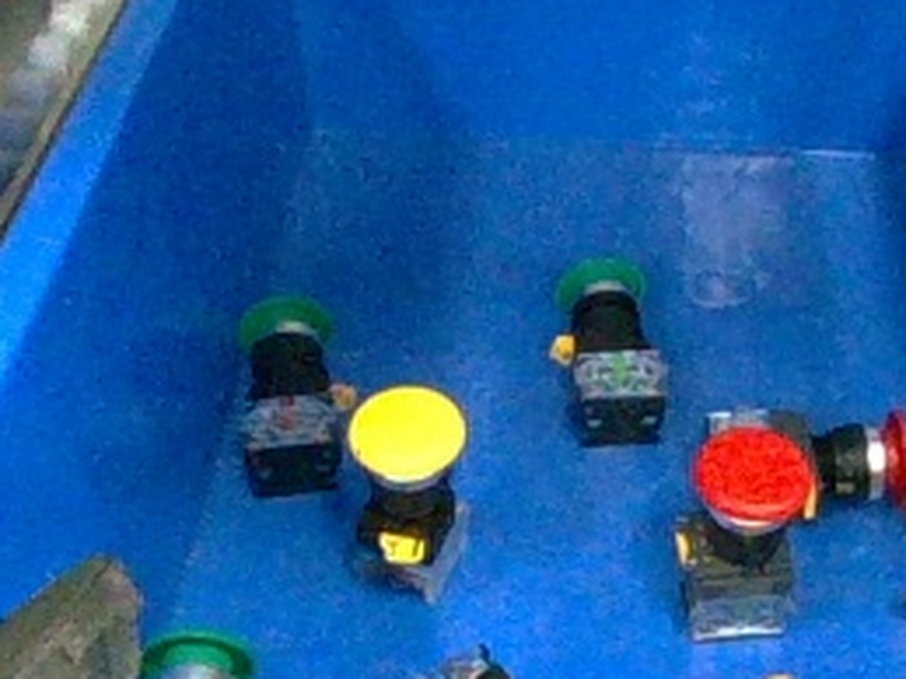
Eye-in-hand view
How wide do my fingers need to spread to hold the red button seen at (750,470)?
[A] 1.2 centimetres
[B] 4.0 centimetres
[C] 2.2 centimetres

B

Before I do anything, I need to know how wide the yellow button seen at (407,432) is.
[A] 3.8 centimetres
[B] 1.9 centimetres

A

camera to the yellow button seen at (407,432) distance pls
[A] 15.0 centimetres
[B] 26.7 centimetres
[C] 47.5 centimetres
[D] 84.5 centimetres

C

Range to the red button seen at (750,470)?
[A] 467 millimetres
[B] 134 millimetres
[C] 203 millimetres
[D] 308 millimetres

A

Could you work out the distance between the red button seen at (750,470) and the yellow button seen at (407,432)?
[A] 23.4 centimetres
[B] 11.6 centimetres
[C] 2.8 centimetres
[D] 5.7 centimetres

B

